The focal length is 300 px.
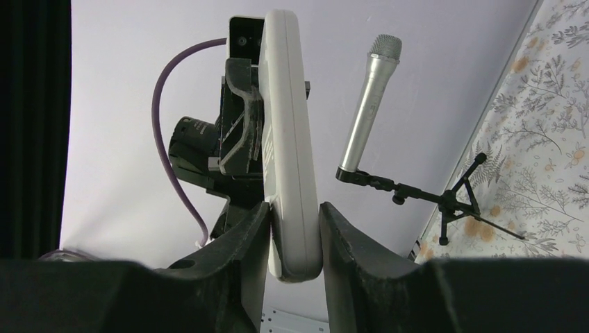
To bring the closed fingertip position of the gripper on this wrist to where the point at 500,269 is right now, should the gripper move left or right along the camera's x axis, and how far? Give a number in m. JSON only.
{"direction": "right", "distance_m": 0.023}

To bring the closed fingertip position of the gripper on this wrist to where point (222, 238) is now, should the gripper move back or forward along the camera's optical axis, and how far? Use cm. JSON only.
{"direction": "back", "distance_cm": 5.4}

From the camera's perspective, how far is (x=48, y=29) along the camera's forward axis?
1779 mm

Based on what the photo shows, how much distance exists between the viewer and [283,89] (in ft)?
0.444

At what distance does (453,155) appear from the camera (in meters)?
0.715

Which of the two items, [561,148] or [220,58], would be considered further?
[220,58]

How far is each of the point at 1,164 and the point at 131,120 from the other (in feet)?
5.719

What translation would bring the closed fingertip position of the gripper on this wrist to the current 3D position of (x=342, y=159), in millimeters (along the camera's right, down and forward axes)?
(76, -36, 351)

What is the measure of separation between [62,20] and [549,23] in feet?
7.784

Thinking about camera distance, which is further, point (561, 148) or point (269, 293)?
point (269, 293)

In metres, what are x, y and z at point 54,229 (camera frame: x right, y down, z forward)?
(-1.872, 0.463, 2.289)

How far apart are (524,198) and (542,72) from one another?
0.211 meters

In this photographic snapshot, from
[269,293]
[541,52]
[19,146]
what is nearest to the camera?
[541,52]

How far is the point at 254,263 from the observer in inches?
3.61

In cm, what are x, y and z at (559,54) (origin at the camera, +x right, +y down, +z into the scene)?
(40.2, -17.7, 45.6)

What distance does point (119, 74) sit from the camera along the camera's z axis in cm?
71.3

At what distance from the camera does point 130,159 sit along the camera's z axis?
30.73 inches

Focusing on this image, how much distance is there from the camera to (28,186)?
2013mm

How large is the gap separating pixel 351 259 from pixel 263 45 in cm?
12.3

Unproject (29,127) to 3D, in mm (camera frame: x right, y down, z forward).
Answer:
(-1694, -270, 1878)

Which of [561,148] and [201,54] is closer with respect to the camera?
[561,148]

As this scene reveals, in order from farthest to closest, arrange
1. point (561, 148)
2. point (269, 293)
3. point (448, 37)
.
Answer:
point (269, 293), point (448, 37), point (561, 148)

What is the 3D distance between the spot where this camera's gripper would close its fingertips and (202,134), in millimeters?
196

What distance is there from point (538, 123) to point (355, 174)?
0.290 meters

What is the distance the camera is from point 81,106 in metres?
0.745

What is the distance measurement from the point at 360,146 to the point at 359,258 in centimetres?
42.1

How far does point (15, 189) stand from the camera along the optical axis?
194.2cm
